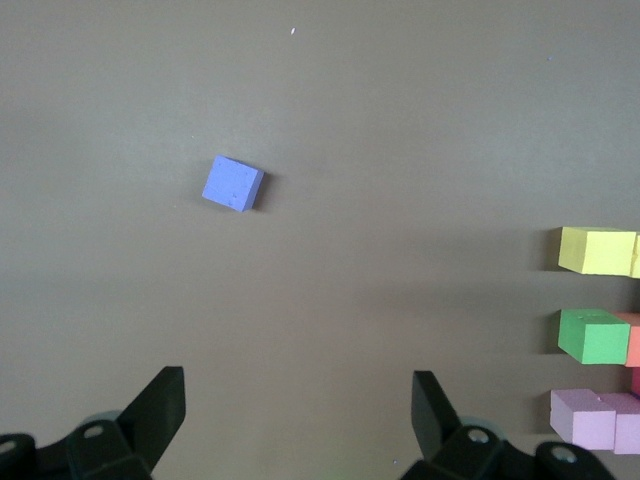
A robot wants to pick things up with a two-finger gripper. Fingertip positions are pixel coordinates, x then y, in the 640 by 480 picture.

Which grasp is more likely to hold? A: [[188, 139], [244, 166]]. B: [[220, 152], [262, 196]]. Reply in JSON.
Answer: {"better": "B", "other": "finger_hits_object"}

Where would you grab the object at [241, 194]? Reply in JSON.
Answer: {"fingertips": [[227, 213], [244, 153]]}

